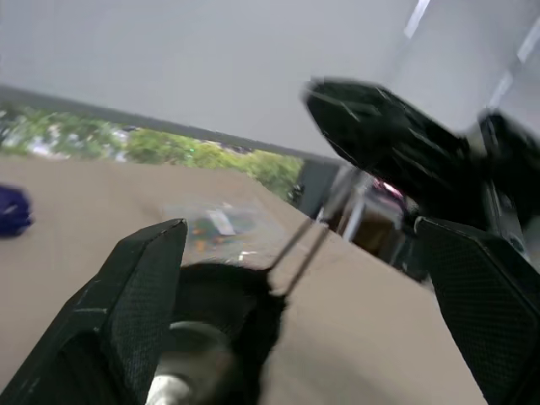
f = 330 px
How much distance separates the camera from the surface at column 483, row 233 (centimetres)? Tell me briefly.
Close to 7.9 cm.
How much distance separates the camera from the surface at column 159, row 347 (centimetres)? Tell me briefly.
Close to 7.8 cm.
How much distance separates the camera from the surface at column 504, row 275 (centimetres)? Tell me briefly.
Close to 6.6 cm.
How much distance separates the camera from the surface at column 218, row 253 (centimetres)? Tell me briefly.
Close to 43.6 cm.
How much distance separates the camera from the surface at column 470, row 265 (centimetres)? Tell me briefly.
Close to 7.6 cm.
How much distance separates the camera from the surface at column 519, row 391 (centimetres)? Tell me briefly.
Close to 6.5 cm.
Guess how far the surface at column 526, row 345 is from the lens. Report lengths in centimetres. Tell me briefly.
It's 6.2 cm away.
